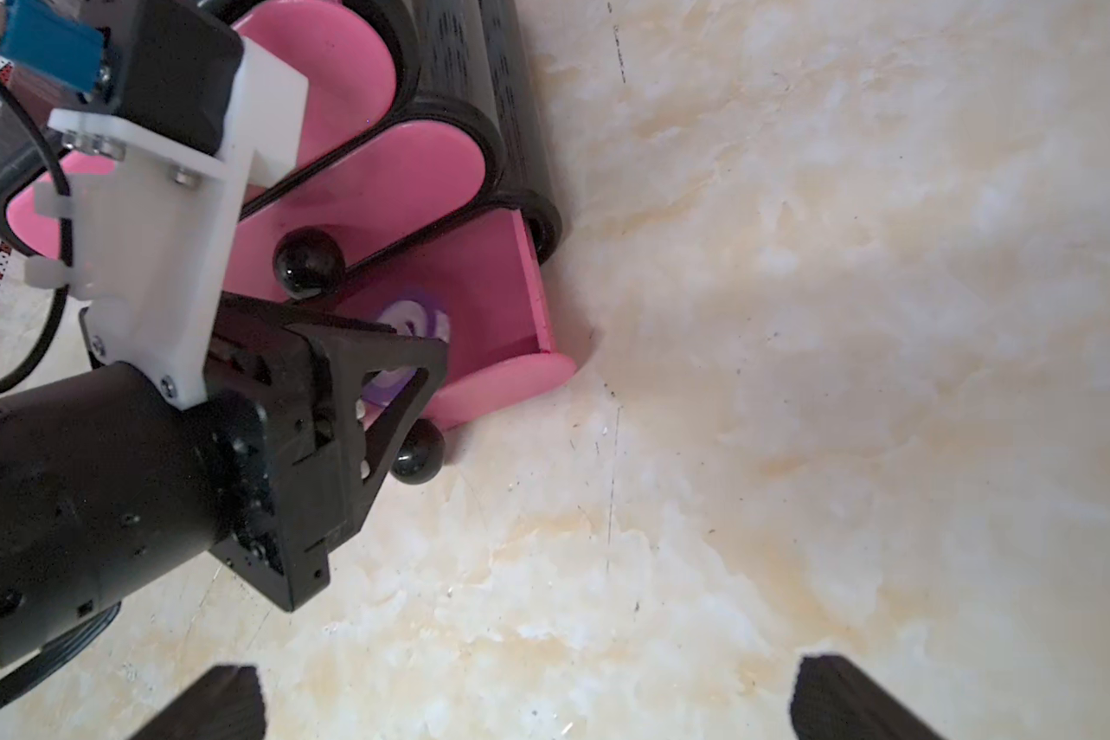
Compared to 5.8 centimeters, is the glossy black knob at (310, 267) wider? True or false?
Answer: false
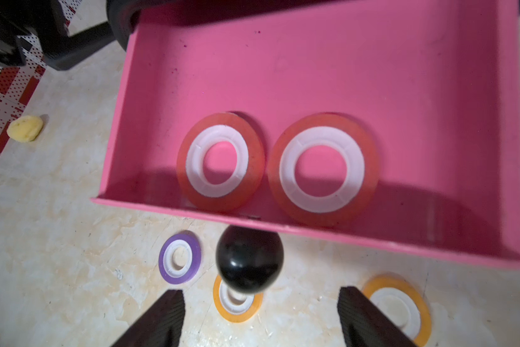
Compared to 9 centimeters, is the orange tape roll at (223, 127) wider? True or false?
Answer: false
